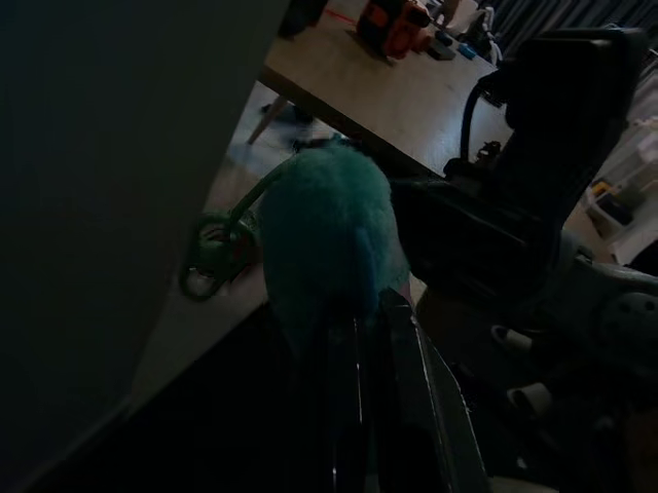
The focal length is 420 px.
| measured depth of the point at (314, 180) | 10.4 centimeters |
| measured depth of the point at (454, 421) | 6.9 centimeters |
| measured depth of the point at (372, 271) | 9.5 centimeters |
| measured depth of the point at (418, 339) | 8.0 centimeters |
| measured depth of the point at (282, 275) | 10.7 centimeters |
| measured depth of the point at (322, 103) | 46.3 centimeters |
